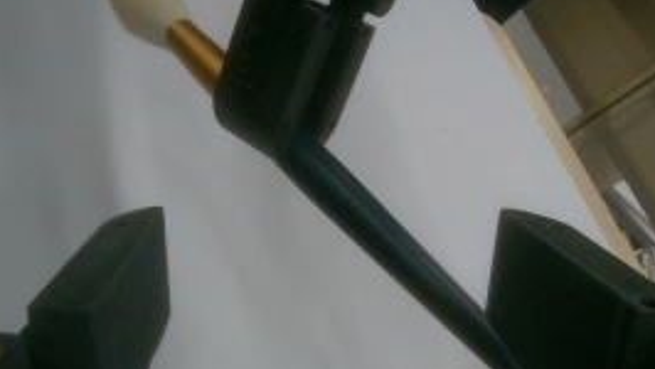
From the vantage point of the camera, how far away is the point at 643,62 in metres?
1.593

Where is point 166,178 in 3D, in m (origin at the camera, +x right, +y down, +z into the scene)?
(-0.071, -0.003, 0.229)

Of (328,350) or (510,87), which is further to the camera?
(510,87)

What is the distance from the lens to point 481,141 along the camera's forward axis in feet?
1.415

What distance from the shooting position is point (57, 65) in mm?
226

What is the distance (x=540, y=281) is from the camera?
0.089m

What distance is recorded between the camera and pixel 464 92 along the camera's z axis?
0.462 metres

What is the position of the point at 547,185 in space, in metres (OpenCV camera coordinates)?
(0.182, 0.001, 0.462)

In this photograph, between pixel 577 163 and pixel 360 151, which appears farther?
pixel 577 163

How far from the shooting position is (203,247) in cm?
22.1

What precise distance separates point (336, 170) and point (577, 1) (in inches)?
74.89

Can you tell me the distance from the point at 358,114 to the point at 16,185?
214mm

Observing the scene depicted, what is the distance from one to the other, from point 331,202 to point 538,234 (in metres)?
0.061

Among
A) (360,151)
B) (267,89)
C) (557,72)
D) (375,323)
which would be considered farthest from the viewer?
(557,72)

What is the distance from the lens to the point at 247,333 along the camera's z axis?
0.211m

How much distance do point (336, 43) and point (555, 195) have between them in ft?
1.207

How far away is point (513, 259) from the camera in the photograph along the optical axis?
96 millimetres

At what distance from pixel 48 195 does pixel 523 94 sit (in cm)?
46.6

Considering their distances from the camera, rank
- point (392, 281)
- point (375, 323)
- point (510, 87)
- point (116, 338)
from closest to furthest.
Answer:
1. point (116, 338)
2. point (375, 323)
3. point (392, 281)
4. point (510, 87)

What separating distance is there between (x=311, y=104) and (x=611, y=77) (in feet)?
5.720

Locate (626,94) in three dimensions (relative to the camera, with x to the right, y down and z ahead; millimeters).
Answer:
(823, -247, 1564)

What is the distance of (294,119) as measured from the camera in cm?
13.5
